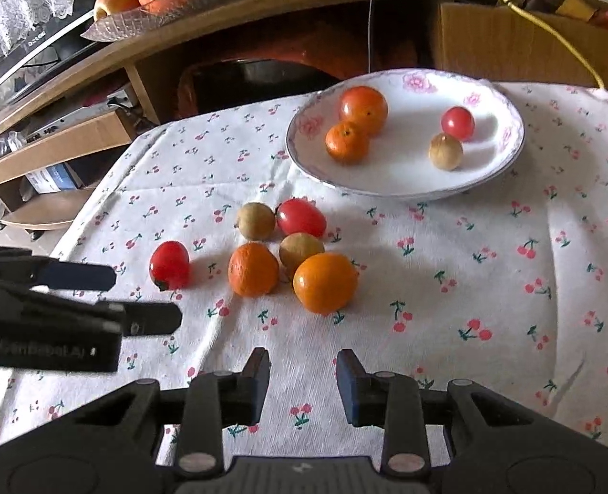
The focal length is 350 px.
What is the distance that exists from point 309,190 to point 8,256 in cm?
22.0

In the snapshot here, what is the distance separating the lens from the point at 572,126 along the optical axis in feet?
0.816

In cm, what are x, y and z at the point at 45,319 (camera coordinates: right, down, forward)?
(-9.4, 2.4, 10.2)

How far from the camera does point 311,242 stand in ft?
0.703

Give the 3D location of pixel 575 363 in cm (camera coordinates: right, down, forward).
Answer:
(14.2, 5.7, 13.7)

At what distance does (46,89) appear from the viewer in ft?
1.442

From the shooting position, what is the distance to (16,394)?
0.707 feet

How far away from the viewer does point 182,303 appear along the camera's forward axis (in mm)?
237

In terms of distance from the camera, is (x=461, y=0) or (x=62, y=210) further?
(x=62, y=210)

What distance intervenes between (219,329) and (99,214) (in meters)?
0.233

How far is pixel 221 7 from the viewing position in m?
0.346

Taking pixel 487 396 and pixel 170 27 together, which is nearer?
pixel 487 396

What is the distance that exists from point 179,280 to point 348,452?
159mm

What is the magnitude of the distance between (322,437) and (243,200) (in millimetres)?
198

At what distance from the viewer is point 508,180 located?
0.754 ft

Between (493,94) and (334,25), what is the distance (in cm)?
30.3

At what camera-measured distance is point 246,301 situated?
0.224 metres

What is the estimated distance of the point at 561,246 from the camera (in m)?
0.182

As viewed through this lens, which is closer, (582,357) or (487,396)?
(487,396)

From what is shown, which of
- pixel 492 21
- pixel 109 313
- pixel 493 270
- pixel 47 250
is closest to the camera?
pixel 109 313

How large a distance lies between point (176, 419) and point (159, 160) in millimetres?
363

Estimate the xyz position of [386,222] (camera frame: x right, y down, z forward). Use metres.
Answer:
(0.054, -0.016, 0.233)

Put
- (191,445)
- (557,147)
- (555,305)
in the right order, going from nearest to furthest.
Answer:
1. (191,445)
2. (555,305)
3. (557,147)
